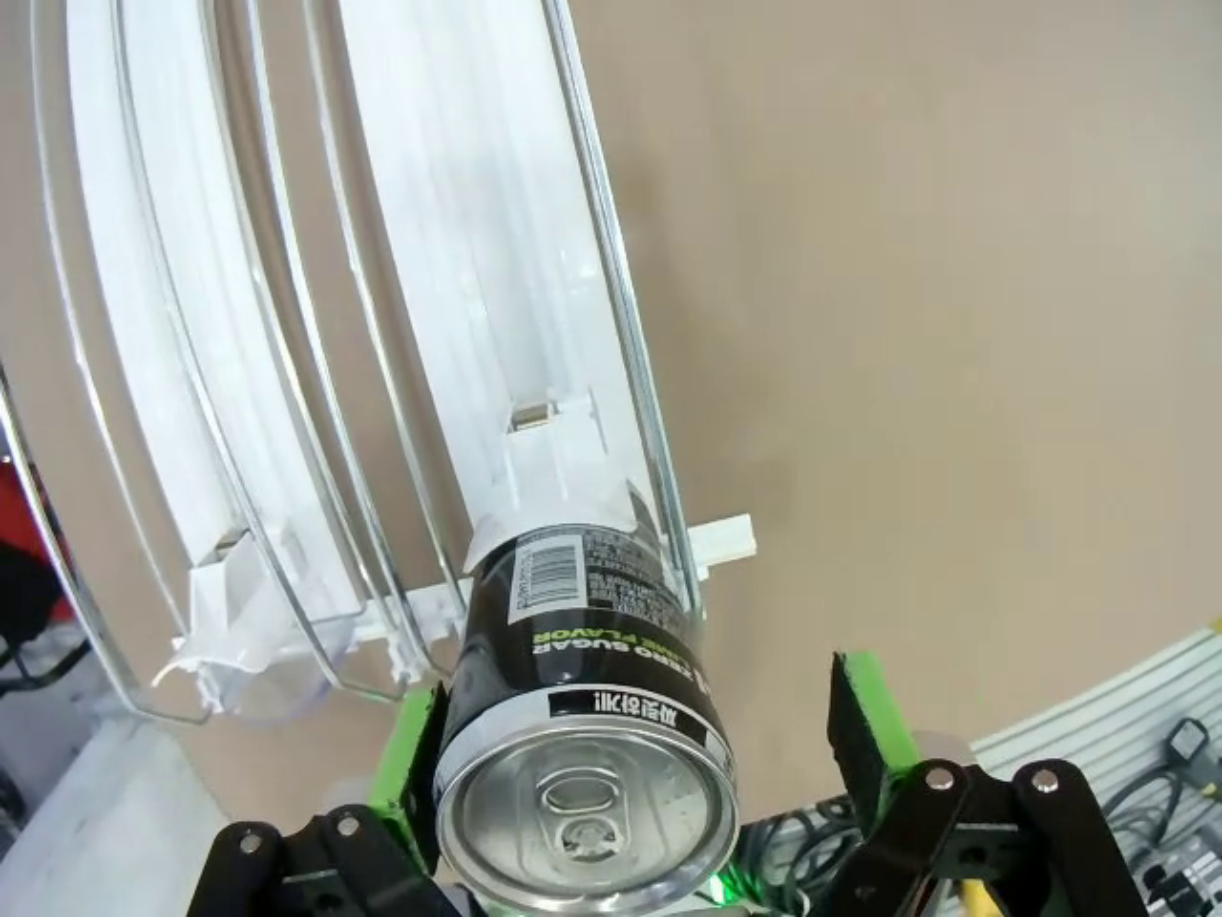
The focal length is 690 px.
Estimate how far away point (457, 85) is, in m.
0.191
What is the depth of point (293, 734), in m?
0.275
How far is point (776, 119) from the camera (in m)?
0.208
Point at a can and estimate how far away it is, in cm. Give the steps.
Location: (587, 801)
Edge pixels: (445, 730), (714, 713)
Size in the image = sqrt((714 - 445)^2 + (730 - 713)^2) = 270 px
True size ≈ 4.7 cm
Distance from the camera = focal length * true size / size in the image = 690 * 4.7 / 270 = 12.0 cm
